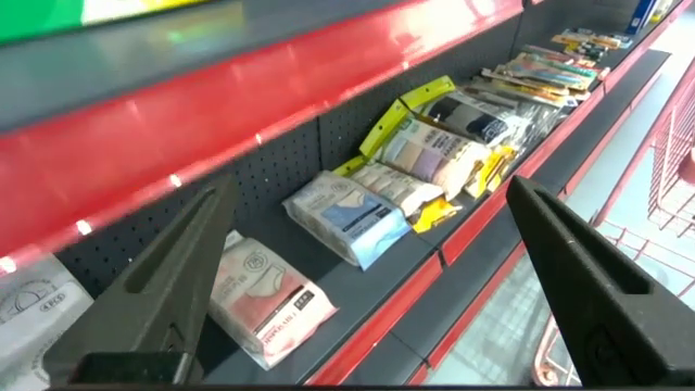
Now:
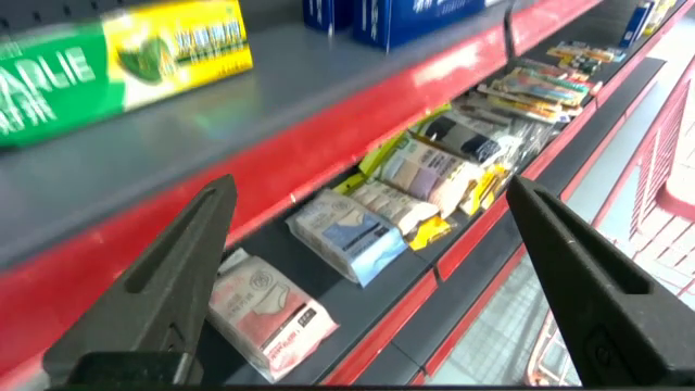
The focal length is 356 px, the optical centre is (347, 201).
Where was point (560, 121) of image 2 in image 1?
[568, 105]
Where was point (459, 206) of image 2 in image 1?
[465, 189]
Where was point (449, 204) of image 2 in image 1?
[453, 186]
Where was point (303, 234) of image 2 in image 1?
[300, 215]
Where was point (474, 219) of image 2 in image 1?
[479, 203]
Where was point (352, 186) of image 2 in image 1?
[352, 168]
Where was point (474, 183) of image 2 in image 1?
[480, 163]
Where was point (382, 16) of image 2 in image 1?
out of view
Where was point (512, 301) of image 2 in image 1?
[516, 293]
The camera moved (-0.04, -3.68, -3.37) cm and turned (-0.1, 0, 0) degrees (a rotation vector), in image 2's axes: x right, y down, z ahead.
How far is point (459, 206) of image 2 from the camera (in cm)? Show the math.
In image 1: (465, 189)
Lens distortion: small
With the camera's turn undone = (465, 189) rotated by (0.1, 0, 0) degrees = (465, 188)
Shift in y = 188 - 206 = -18 px
Pixels from centre = 188 - 201 = -13 px
Depth = (focal length · move down - pixels from centre · move ahead) / shift = (356 · (-3.68) - (-13) · (-3.37)) / (-18) = (-1310.08 - 43.81) / (-18) = -1353.89 / (-18) = 75.2 cm
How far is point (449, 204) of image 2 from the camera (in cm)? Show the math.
In image 1: (453, 186)
Lens distortion: small
With the camera's turn undone = (453, 186) rotated by (0.1, 0, 0) degrees = (453, 185)
Shift in y = 185 - 204 = -19 px
Pixels from centre = 185 - 201 = -16 px
Depth = (focal length · move down - pixels from centre · move ahead) / shift = (356 · (-3.68) - (-16) · (-3.37)) / (-19) = (-1310.08 - 53.92) / (-19) = -1364 / (-19) = 71.8 cm
